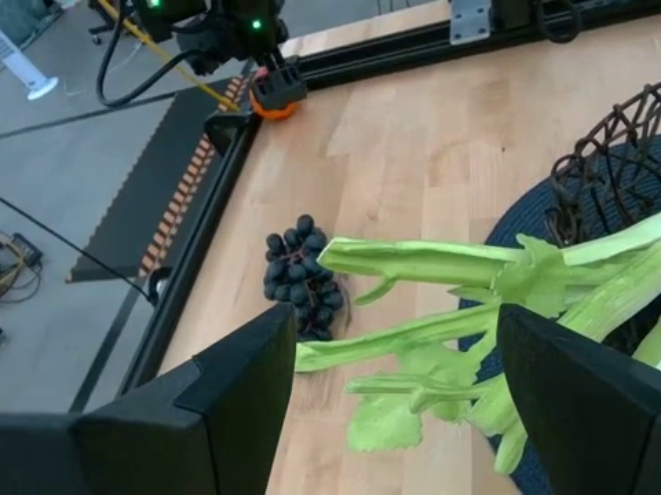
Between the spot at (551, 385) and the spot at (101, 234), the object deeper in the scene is the spot at (101, 234).
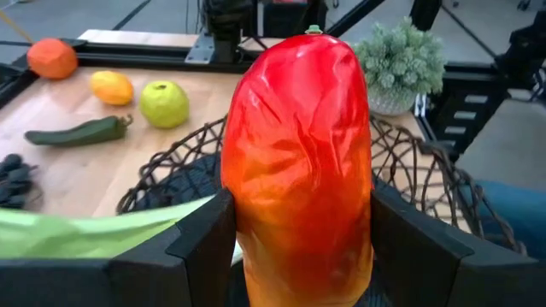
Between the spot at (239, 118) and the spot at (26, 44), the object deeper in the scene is the spot at (26, 44).
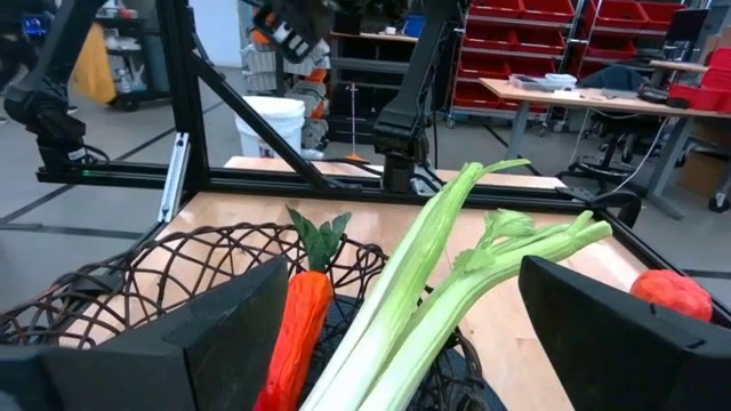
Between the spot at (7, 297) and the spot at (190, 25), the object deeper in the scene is the spot at (7, 297).
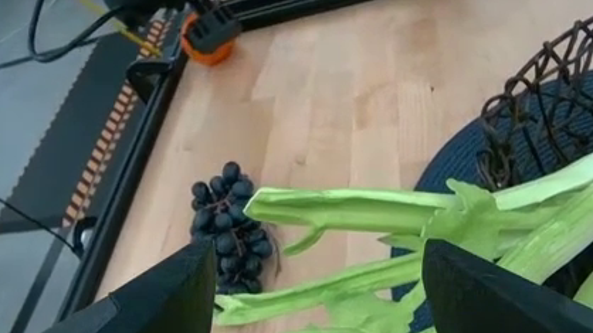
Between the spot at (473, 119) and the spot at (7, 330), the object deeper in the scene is the spot at (7, 330).
